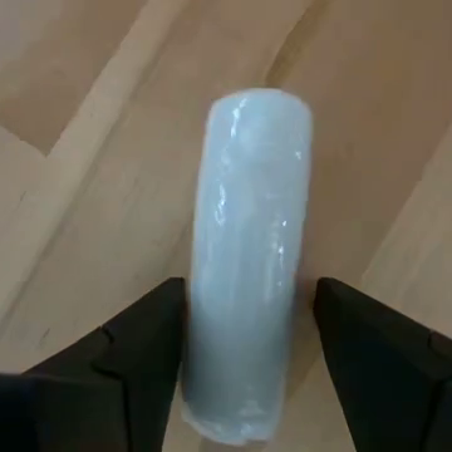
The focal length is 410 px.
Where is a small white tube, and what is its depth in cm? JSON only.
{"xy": [255, 163], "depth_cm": 9.3}
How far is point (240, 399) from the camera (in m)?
0.09
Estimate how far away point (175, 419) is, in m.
0.10
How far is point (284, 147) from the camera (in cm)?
9.4
